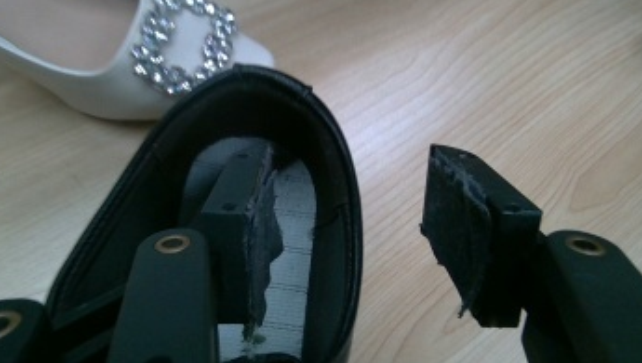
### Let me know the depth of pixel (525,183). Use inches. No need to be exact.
It's 9 in away.

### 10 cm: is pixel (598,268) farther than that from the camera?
no

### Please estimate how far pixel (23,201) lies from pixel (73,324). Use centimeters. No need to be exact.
It comes to 16 cm.

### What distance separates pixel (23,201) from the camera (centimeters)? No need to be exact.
Maybe 19 cm.

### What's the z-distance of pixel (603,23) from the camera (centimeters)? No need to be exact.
About 30 cm from the camera.

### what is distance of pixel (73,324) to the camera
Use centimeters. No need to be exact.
That's 6 cm.

